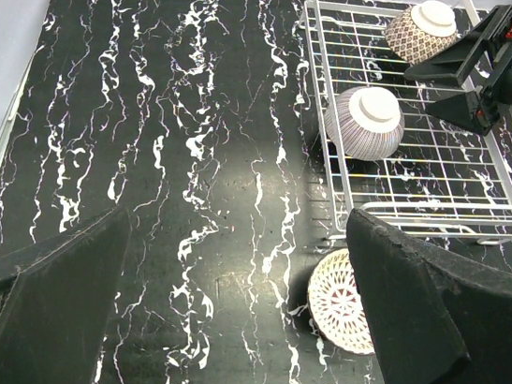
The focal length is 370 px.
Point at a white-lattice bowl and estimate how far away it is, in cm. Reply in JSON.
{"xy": [334, 299], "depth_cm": 44.4}
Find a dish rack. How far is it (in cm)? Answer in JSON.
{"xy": [446, 186], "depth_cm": 54.9}
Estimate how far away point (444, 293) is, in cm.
8.2
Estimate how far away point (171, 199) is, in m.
0.491
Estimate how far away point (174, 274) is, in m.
0.449
